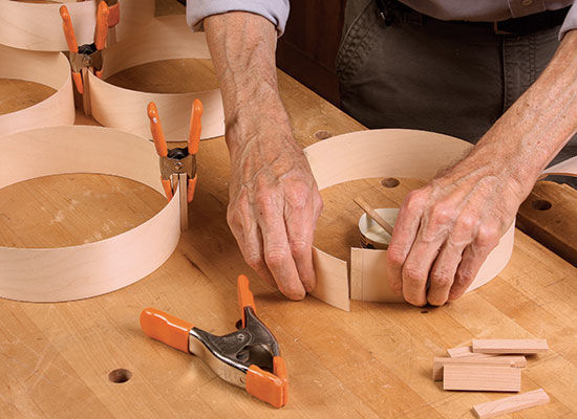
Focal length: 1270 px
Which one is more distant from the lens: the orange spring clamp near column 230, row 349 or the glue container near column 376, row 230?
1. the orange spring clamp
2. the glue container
2
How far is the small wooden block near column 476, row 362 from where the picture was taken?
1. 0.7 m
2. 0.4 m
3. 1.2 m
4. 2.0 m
3
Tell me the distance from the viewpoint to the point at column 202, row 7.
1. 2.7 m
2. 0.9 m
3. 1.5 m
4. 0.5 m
3
